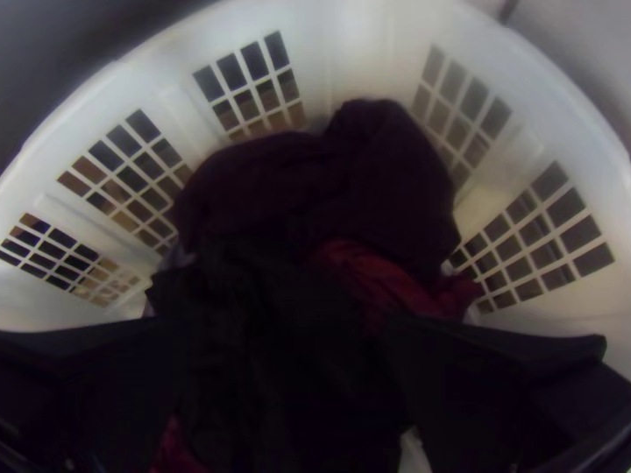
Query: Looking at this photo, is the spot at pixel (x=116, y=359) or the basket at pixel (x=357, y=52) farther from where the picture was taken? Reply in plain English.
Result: As for the spot at pixel (x=116, y=359) and the basket at pixel (x=357, y=52), the farther away is the basket at pixel (x=357, y=52).
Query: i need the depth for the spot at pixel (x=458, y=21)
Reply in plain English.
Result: From the look of it, the spot at pixel (x=458, y=21) is 6.0 inches from the camera.
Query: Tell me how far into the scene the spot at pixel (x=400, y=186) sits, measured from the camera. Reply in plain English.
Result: The camera sees the spot at pixel (x=400, y=186) at a depth of 9.5 inches.
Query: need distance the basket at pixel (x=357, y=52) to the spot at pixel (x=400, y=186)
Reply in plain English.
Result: The vector from the basket at pixel (x=357, y=52) to the spot at pixel (x=400, y=186) has a length of 5.1 inches.
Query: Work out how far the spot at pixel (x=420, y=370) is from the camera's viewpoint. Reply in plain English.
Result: From the look of it, the spot at pixel (x=420, y=370) is 3.2 inches from the camera.
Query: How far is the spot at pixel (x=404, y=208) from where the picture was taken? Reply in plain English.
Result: Along the camera's viewing axis, the spot at pixel (x=404, y=208) is 9.8 inches out.
